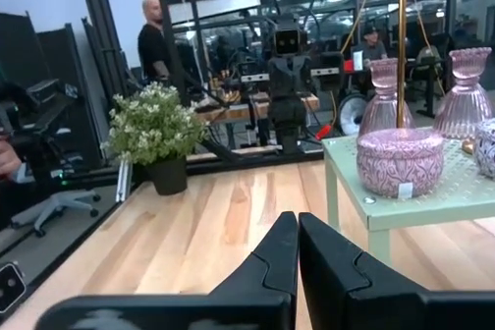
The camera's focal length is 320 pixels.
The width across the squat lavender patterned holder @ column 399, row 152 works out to 5.9 centimeters.
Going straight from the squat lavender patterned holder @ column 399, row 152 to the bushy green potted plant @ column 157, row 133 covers 46.2 centimeters.
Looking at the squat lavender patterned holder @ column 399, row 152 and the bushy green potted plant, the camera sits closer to the squat lavender patterned holder.
